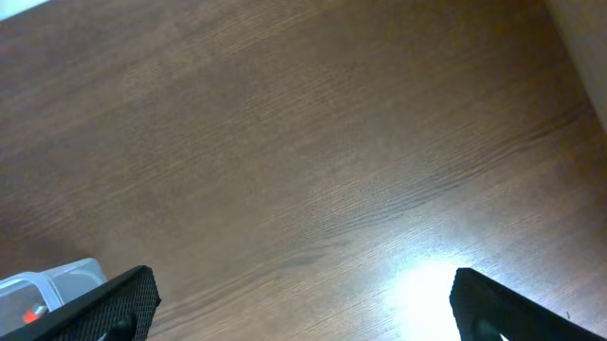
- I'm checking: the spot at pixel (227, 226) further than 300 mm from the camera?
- yes
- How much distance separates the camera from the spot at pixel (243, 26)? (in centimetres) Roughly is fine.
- 38 cm
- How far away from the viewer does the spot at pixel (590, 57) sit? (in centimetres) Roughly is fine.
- 39 cm
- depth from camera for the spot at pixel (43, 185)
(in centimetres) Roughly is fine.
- 36 cm
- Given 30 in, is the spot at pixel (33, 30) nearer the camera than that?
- yes
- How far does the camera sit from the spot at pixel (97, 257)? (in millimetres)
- 363 mm
